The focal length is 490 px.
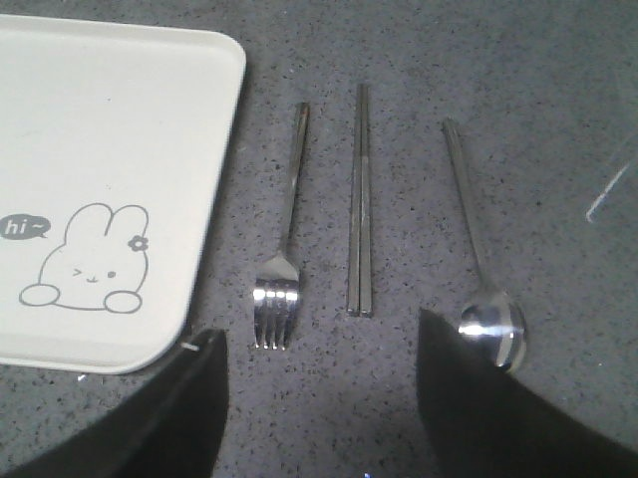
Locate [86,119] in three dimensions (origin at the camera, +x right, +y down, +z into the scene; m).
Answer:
(-0.162, -0.077, 0.349)

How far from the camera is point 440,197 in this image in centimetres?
32.2

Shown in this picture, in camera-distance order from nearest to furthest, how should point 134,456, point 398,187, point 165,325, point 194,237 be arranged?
point 134,456, point 165,325, point 194,237, point 398,187

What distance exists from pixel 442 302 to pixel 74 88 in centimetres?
30.2

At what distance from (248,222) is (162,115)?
4.44 inches

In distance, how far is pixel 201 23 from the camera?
1.354 ft

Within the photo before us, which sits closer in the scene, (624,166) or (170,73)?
(624,166)

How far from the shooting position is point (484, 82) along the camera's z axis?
38.2cm

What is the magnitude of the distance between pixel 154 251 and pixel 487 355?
0.198 meters

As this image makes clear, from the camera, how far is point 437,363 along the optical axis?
0.098 metres

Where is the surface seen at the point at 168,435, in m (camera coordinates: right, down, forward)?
(-0.022, 0.031, 0.074)

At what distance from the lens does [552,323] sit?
276 millimetres

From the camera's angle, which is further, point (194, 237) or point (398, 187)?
point (398, 187)

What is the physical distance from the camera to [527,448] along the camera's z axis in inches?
2.57

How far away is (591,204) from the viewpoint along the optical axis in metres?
0.321

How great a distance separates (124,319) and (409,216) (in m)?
0.179

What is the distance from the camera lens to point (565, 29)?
420mm

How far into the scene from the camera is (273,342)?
265mm

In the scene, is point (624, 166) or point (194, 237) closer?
point (194, 237)

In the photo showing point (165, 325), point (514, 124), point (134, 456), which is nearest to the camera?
point (134, 456)

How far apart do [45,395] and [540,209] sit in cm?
30.4

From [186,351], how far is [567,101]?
0.369 meters

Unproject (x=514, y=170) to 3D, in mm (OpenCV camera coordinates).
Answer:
(135, -39, 335)
